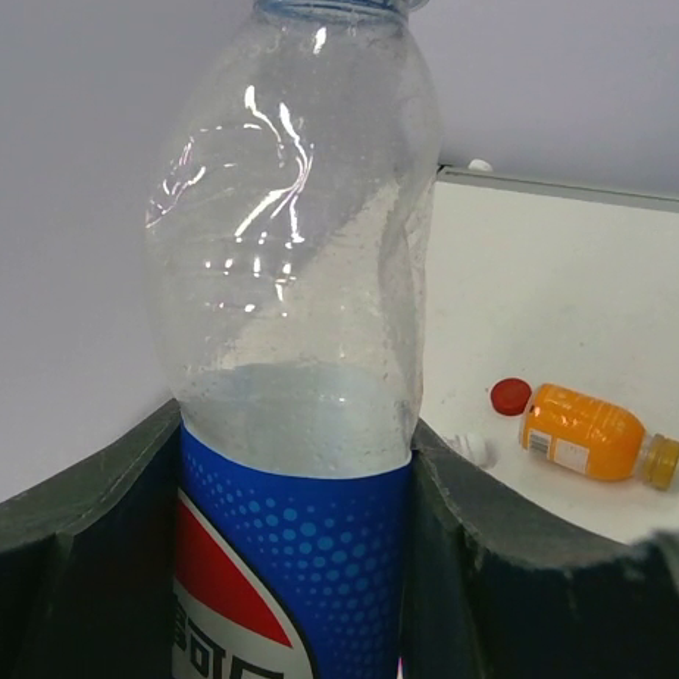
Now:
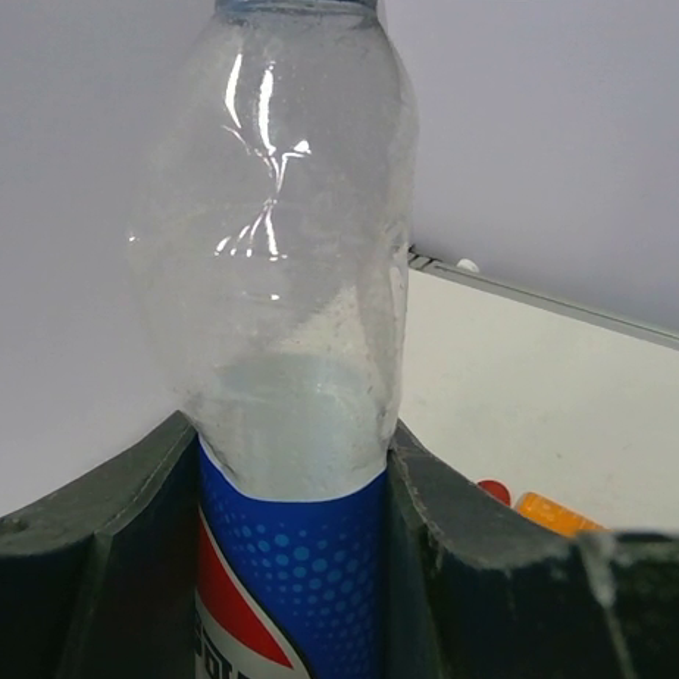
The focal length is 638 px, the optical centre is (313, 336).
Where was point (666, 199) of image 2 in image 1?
[678, 54]
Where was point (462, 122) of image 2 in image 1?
[453, 11]
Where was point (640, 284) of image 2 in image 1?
[663, 154]
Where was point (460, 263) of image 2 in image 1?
[472, 165]
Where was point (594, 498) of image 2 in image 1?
[619, 383]
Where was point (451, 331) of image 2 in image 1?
[467, 235]
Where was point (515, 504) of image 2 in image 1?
[532, 400]
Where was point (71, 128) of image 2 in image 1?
[41, 86]
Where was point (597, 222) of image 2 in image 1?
[608, 94]
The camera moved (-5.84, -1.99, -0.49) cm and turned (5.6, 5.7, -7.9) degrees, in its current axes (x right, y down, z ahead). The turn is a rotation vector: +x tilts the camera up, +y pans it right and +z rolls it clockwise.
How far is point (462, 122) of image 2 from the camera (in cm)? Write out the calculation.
In image 1: (453, 11)
Lens distortion: small
With the camera's turn undone = (453, 11) rotated by (-5.6, -5.7, 7.9) degrees = (420, 108)
Disparity in x = 420 - 462 = -42 px
Pixels from centre = 420 - 313 = 107 px
Depth = (focal length * move right - pixels from centre * move ahead) / disparity = (638 * (-5.84) - 107 * (-0.49)) / (-42) = (-3725.92 - (-52.43)) / (-42) = -3673.49 / (-42) = 87.5 cm
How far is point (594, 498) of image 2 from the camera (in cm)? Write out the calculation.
In image 1: (619, 383)
Lens distortion: small
With the camera's turn undone = (619, 383) rotated by (-5.6, -5.7, 7.9) degrees = (535, 479)
Disparity in x = 535 - 594 = -59 px
Pixels from centre = 535 - 313 = 222 px
Depth = (focal length * move right - pixels from centre * move ahead) / disparity = (638 * (-5.84) - 222 * (-0.49)) / (-59) = (-3725.92 - (-108.78)) / (-59) = -3617.14 / (-59) = 61.3 cm
